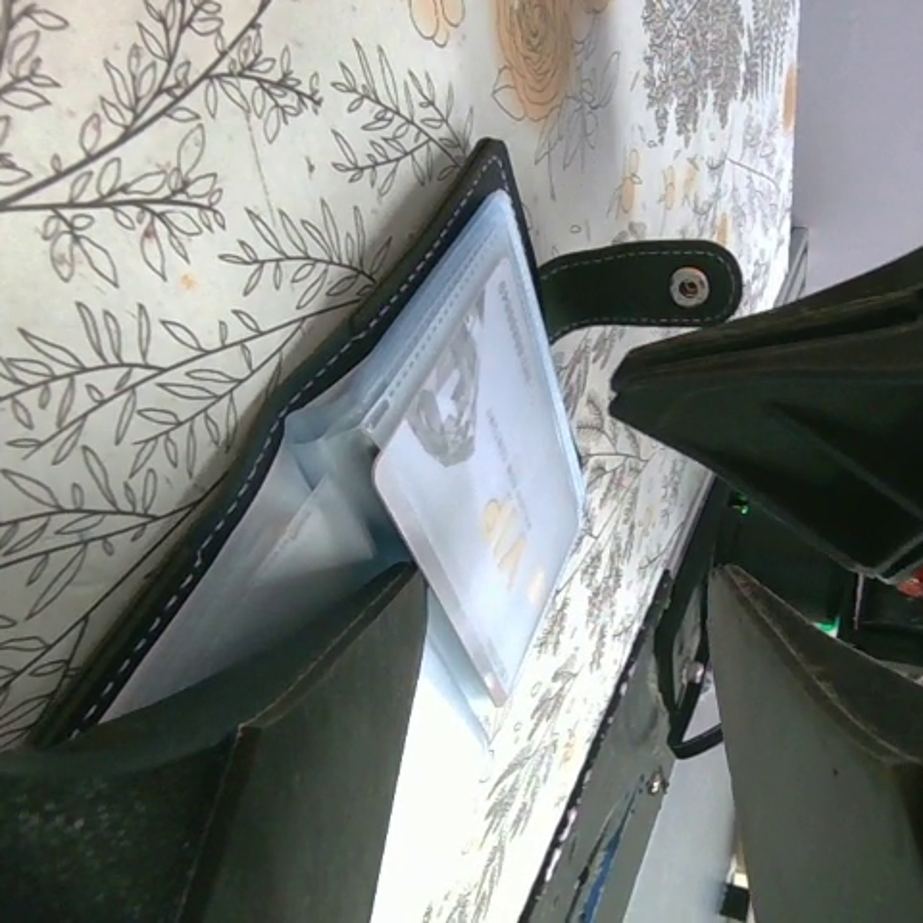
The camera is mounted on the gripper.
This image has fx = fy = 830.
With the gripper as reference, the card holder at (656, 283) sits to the right.
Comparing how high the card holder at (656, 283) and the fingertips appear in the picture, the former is higher.
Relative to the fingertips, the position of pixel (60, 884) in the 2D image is lower.
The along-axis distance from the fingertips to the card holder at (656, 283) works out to 3 in.
